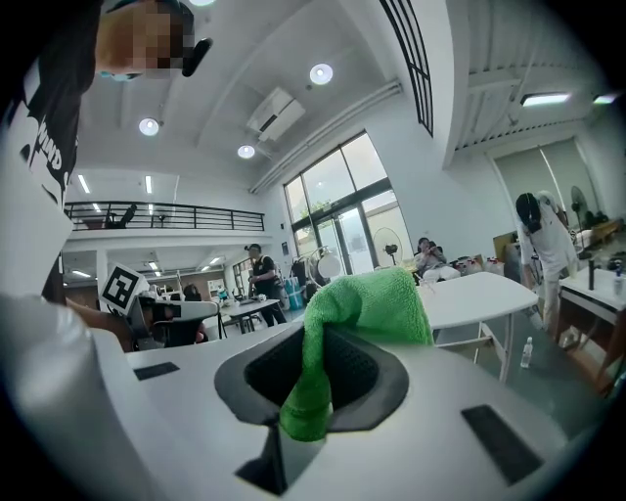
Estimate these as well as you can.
Q: If I'm looking through this camera, how far away is the spot at pixel (341, 179)?
A: approx. 4.14 meters
Q: How far back from the lens is the spot at pixel (181, 200)?
A: approx. 3.68 meters
Q: Can you tell how far the spot at pixel (295, 259) is from the camera?
A: approx. 4.98 meters
Q: Is the spot at pixel (358, 239) less than 2 meters out from the lens?
A: no
Q: For this photo, is the spot at pixel (412, 208) or the spot at pixel (187, 207) closer to the camera?
A: the spot at pixel (412, 208)
